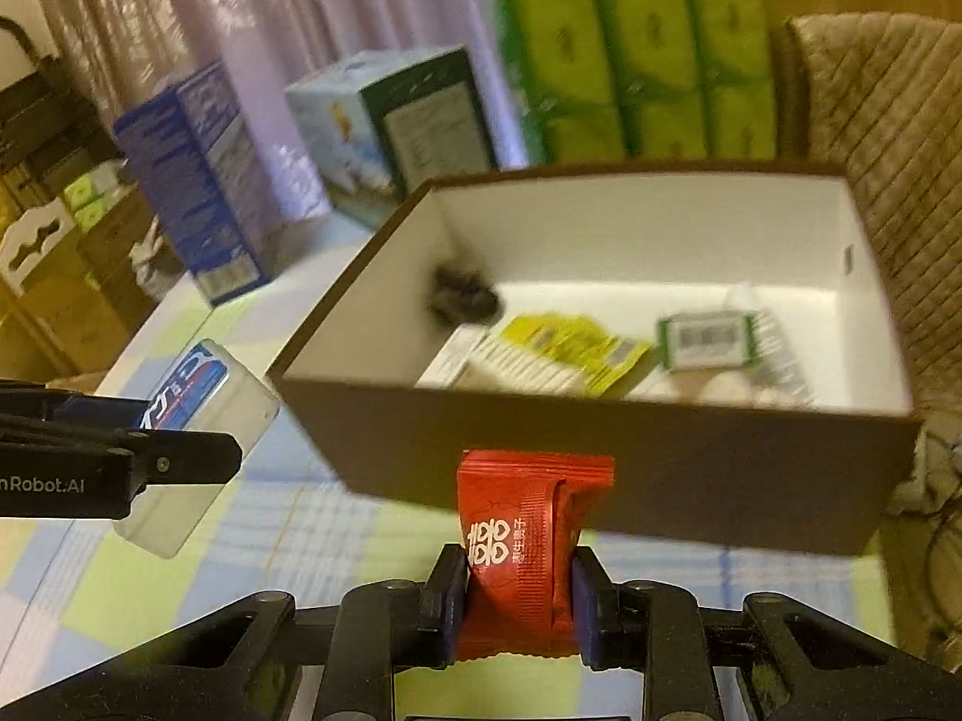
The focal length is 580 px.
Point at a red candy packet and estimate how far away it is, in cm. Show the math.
Position in the image: (524, 506)
Endpoints: (534, 654), (535, 453)
Apparent size = sqrt((535 - 534)^2 + (654 - 453)^2) = 201 px
True size ≈ 5.2 cm
Depth = focal length * true size / apparent size = 580 * 5.2 / 201 = 15.0 cm
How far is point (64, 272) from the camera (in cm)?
101.0
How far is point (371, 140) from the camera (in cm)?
50.1
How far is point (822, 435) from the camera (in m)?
0.218
